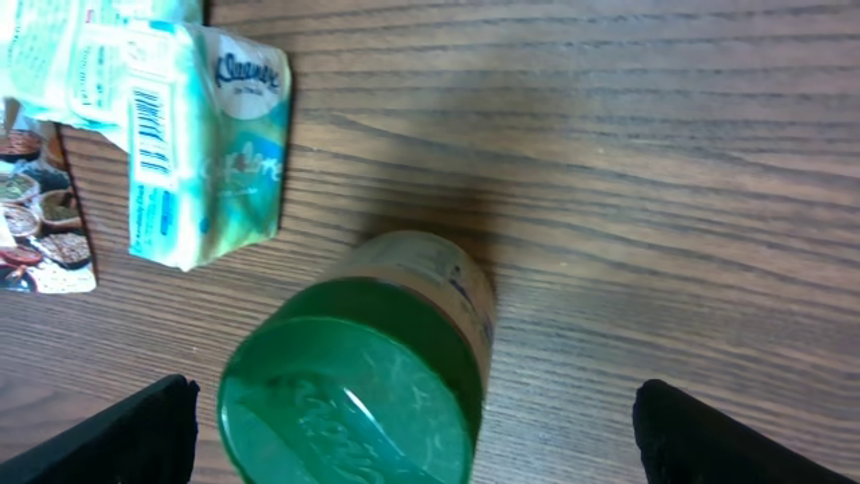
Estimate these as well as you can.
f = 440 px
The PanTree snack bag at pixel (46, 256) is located 20.8 cm from the end effector's fingertips.
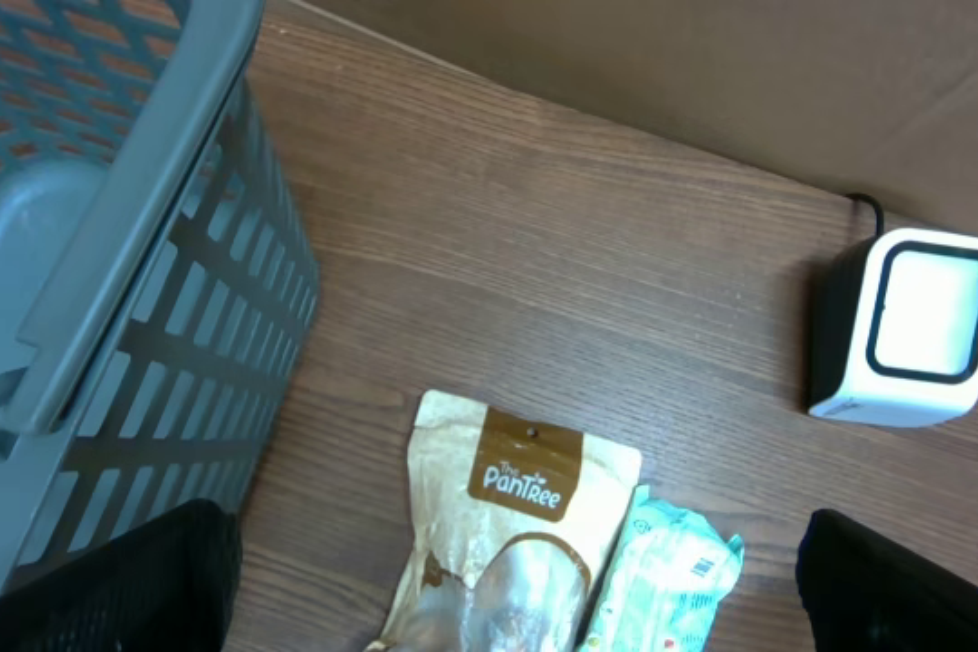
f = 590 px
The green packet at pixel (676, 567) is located 32.0 cm from the end effector's fingertips.
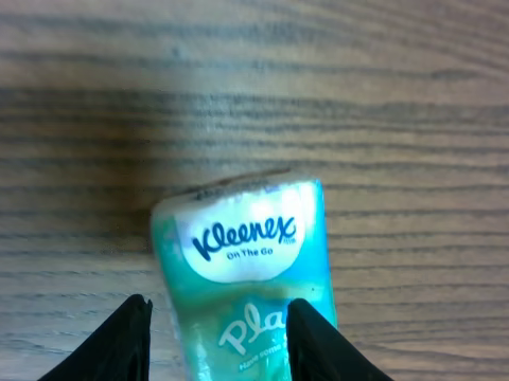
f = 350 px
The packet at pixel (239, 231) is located 2.7 cm from the end effector's fingertips.
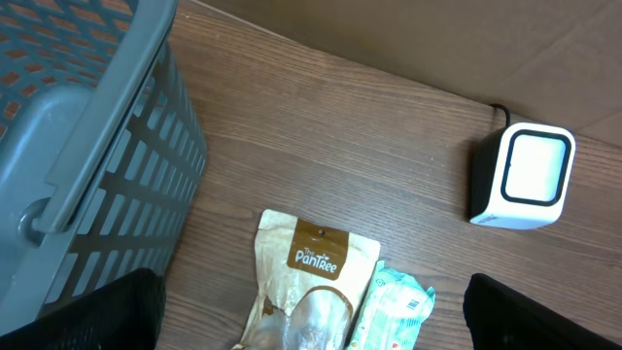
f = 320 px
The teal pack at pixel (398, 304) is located 31.9 cm from the end effector's fingertips.
